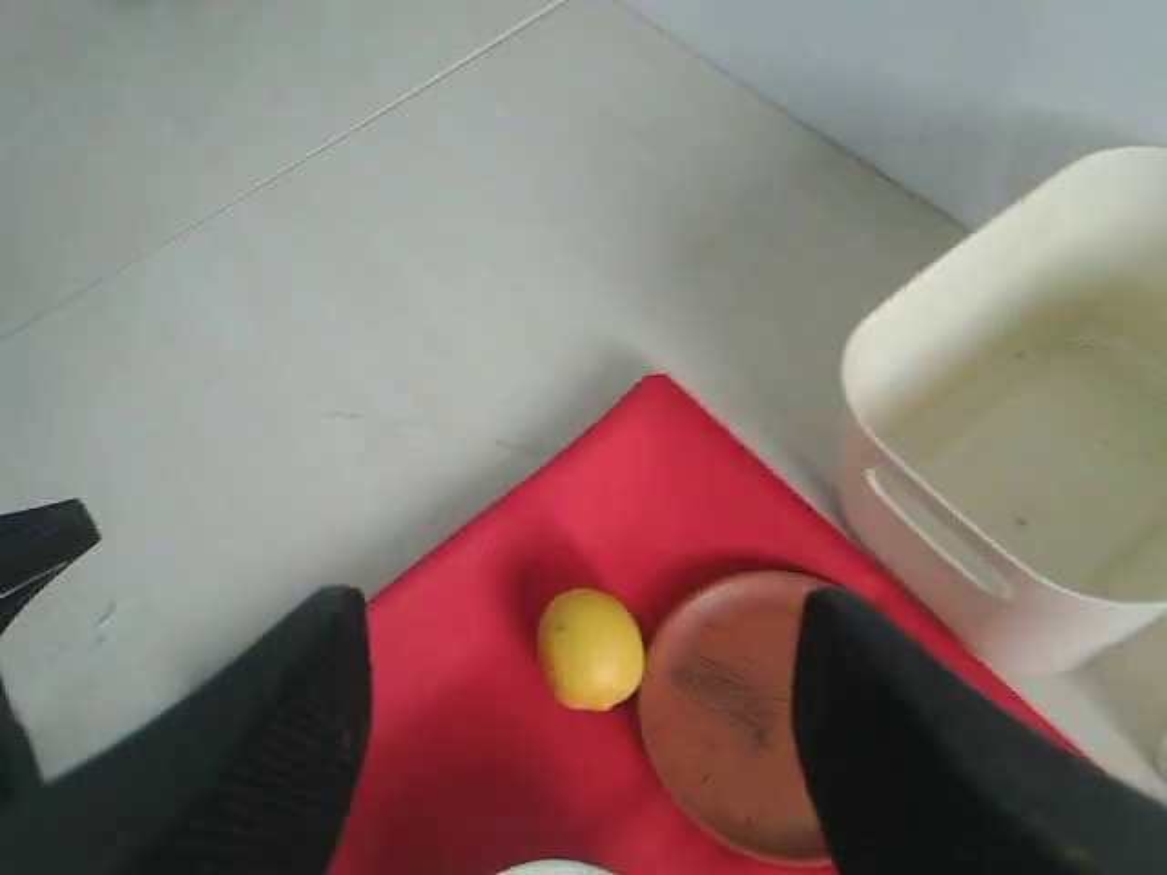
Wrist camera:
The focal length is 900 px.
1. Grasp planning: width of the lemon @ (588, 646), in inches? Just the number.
2.3
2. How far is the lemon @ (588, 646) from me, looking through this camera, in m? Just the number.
0.473
